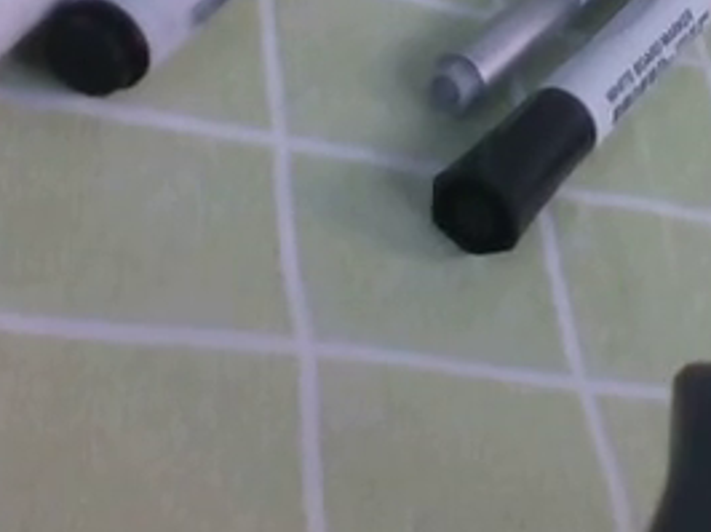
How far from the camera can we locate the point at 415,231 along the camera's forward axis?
0.848ft

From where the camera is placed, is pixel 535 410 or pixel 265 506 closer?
pixel 265 506

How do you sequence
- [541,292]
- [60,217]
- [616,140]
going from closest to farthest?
[60,217], [541,292], [616,140]

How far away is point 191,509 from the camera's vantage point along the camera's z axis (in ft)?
0.706

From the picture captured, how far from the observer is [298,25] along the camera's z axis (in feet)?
0.899

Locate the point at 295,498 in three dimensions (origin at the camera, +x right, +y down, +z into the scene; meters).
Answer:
(-0.008, 0.031, 0.222)

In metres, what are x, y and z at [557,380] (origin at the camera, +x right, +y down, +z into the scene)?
(0.031, 0.018, 0.253)

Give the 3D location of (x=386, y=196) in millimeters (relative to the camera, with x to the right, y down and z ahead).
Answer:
(5, -11, 260)

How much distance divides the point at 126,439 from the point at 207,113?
6.0 cm

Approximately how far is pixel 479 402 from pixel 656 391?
0.034 metres

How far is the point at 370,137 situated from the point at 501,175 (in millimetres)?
25

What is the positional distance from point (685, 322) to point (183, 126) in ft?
0.297

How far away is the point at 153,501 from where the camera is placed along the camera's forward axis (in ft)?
0.701

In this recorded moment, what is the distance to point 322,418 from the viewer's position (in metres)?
0.231

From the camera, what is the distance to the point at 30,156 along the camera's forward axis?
237 millimetres

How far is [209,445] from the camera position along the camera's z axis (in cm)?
22.2

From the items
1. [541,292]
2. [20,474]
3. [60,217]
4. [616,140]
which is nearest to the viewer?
[20,474]

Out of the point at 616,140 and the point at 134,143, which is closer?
the point at 134,143

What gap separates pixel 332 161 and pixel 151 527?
0.073 meters

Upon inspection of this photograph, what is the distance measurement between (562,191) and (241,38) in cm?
6.1

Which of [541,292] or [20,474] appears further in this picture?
[541,292]

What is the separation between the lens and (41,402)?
21.5 cm

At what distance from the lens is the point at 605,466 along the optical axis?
0.811 ft
